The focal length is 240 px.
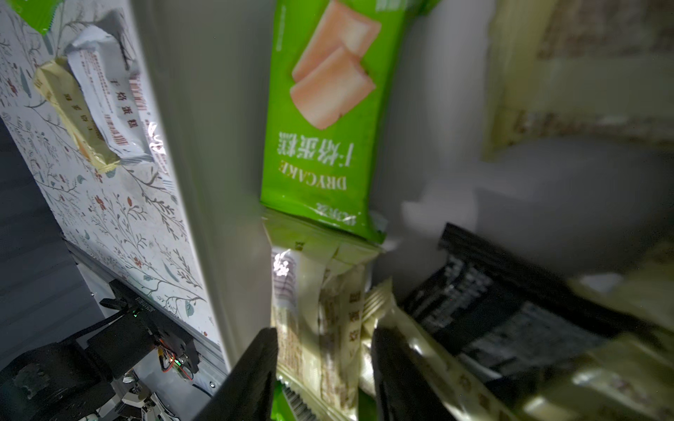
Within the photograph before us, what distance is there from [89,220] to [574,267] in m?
0.479

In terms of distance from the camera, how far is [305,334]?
89mm

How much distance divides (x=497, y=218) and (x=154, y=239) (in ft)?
0.938

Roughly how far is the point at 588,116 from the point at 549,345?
60 millimetres

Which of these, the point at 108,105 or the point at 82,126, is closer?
the point at 108,105

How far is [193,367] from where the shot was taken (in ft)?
1.034

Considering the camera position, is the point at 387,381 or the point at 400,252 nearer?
the point at 387,381

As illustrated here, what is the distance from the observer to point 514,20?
5.1 centimetres

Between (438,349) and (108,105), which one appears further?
(108,105)

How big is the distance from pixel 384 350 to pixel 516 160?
70 millimetres

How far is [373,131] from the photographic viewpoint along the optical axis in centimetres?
7.0

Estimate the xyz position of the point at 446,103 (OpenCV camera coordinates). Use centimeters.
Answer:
(3.9, -3.1, 7.6)

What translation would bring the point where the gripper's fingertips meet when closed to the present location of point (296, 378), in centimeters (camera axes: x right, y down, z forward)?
(-1.4, 1.9, 0.7)

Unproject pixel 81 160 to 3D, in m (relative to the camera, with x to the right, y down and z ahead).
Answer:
(-0.271, -0.047, 0.261)

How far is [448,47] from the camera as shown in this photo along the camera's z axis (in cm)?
7.1

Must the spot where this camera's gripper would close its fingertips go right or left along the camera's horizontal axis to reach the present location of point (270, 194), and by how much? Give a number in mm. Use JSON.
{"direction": "left", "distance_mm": 23}

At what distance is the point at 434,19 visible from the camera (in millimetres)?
70

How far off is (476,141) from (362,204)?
41 millimetres

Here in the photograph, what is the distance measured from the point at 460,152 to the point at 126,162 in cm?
24.2

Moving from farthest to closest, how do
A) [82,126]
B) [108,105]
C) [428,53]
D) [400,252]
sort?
[82,126] → [108,105] → [400,252] → [428,53]

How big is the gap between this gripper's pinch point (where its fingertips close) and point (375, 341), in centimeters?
1.9

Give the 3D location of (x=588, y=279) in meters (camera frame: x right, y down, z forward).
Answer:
(0.082, 0.021, 0.073)

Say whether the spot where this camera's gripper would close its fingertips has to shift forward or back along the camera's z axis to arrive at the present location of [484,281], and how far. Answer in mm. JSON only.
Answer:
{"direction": "back", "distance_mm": 25}

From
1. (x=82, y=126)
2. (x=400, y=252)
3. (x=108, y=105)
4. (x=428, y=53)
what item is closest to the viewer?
(x=428, y=53)

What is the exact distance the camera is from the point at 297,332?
0.300 ft

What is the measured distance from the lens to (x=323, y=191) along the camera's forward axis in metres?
0.082

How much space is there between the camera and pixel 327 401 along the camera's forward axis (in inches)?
3.82
